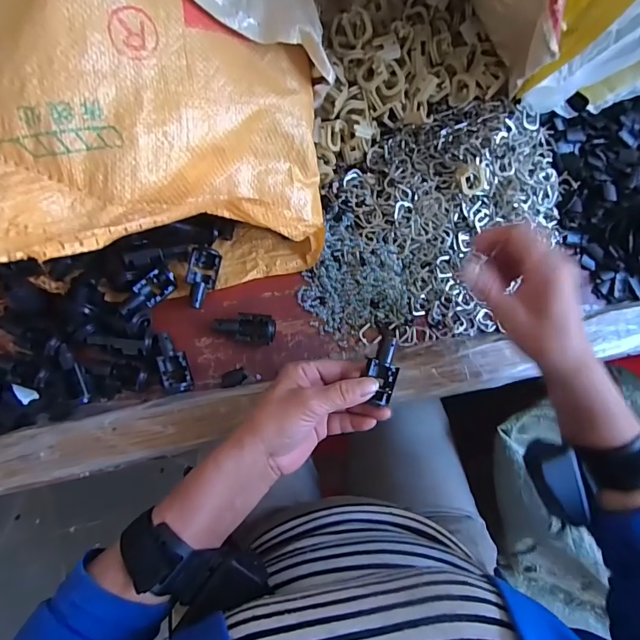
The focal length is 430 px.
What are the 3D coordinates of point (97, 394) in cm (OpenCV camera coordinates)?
(-18.8, 6.3, 36.1)

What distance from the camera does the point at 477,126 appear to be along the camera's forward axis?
0.392 m

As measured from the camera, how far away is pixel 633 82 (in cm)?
42.1

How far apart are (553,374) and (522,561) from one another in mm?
365

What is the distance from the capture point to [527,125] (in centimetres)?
40.2

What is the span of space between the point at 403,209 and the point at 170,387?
25.7 centimetres

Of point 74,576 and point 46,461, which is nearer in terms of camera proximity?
point 74,576

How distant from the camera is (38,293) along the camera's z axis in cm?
36.3

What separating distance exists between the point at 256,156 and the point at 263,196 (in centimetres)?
3.0

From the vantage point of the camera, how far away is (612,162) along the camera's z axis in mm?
418

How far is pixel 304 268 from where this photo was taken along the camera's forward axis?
0.400 m

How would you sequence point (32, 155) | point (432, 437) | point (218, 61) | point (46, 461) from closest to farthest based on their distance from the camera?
point (32, 155)
point (218, 61)
point (46, 461)
point (432, 437)

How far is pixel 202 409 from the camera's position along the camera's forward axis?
1.197ft

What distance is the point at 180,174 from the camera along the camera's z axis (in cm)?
29.6

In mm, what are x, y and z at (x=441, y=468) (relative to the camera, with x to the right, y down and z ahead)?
(142, 173, 487)

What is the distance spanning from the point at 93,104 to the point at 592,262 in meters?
0.443

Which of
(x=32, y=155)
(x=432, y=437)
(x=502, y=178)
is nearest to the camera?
(x=32, y=155)

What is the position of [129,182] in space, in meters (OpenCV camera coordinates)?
(-0.120, -0.087, 0.274)

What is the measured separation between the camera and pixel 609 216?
0.409 metres

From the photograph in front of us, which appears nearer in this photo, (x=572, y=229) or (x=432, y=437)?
(x=572, y=229)

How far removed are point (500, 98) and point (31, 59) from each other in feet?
1.205

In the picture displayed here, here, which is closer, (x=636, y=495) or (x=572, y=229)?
(x=636, y=495)

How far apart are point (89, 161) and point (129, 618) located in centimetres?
28.5
